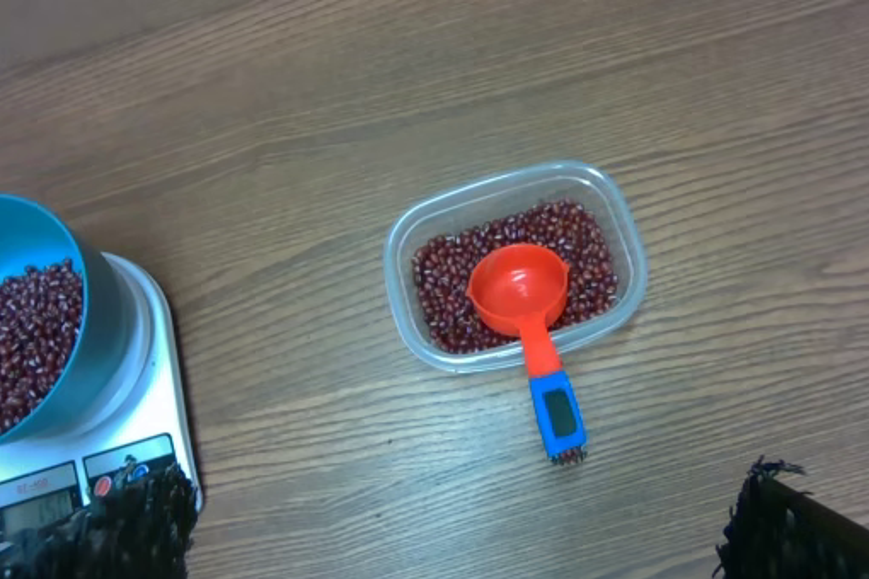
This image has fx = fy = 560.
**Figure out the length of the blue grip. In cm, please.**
4.1 centimetres

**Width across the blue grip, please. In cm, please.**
2.3 centimetres

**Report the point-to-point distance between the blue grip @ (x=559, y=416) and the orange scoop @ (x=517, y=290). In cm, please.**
11.1 centimetres

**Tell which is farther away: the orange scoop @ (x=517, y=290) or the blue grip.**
The orange scoop

